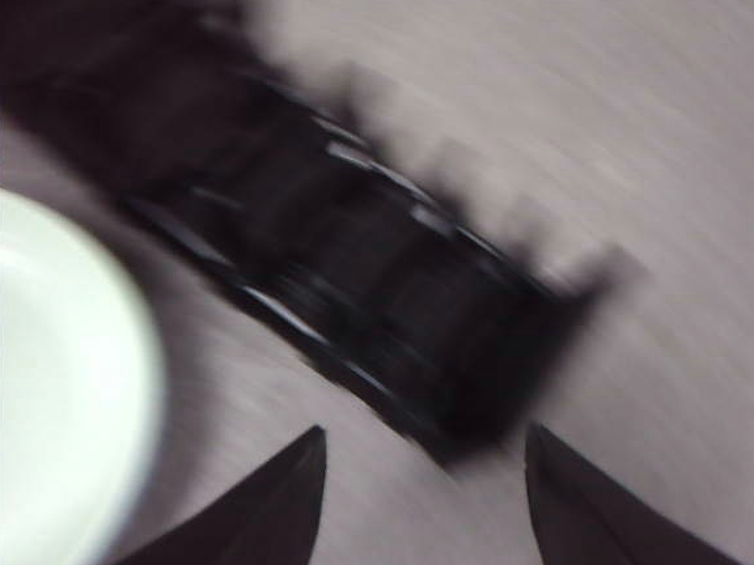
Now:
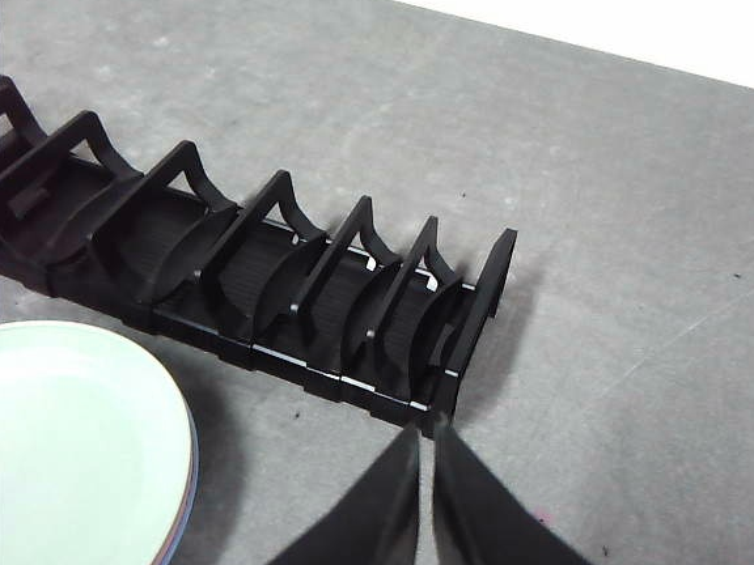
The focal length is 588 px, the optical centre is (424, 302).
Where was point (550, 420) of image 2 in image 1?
hidden
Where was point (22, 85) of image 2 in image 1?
out of view
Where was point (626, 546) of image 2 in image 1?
out of view
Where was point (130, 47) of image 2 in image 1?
out of view
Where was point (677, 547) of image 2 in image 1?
out of view
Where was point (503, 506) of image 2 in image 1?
on the gripper
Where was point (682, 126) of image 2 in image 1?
out of view
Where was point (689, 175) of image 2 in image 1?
out of view
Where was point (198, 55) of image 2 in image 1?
out of view
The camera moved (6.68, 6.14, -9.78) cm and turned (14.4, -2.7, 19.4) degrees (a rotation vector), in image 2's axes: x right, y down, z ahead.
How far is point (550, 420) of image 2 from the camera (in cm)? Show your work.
In image 1: hidden, so can't triangulate
Depth ≈ 37.8 cm
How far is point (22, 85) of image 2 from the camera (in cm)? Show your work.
In image 1: out of view, so can't triangulate
Depth ≈ 55.8 cm
